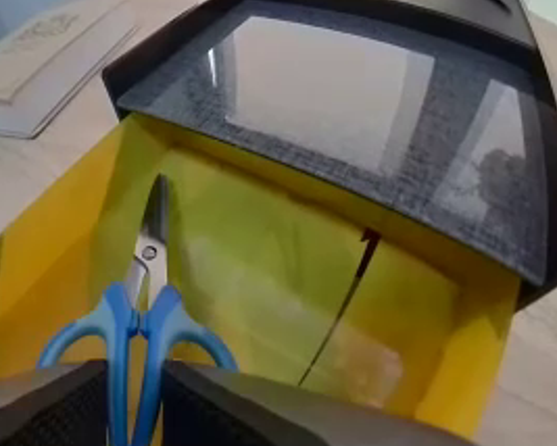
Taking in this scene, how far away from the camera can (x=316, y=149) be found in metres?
0.13

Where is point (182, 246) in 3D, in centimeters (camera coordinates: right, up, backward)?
(-4.9, -1.3, -16.2)

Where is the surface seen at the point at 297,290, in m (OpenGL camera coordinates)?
(0.010, -0.032, -0.156)

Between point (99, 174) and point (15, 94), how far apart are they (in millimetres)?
134

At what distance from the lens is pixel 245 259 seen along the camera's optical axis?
16.2cm

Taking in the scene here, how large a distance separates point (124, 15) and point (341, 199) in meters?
0.33

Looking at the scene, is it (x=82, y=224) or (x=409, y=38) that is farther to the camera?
(x=409, y=38)

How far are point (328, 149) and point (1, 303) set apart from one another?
177 mm

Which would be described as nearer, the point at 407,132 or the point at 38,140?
the point at 407,132

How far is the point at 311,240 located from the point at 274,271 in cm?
2.6

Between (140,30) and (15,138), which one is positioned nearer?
(15,138)

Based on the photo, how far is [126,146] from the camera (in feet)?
0.52

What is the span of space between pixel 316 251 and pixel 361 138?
0.06 meters

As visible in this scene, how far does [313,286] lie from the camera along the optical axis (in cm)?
15.8

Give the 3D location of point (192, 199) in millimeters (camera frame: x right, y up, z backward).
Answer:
(-48, 14, -179)

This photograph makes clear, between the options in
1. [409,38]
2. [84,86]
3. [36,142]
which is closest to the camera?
[409,38]

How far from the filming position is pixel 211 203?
17.9 cm

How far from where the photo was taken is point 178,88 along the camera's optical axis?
14.7 cm

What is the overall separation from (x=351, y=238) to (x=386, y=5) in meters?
0.15

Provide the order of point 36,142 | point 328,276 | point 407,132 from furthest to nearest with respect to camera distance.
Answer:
point 36,142
point 328,276
point 407,132

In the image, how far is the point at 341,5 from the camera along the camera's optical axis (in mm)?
197

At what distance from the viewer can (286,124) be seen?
136 mm

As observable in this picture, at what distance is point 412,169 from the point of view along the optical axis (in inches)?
4.96
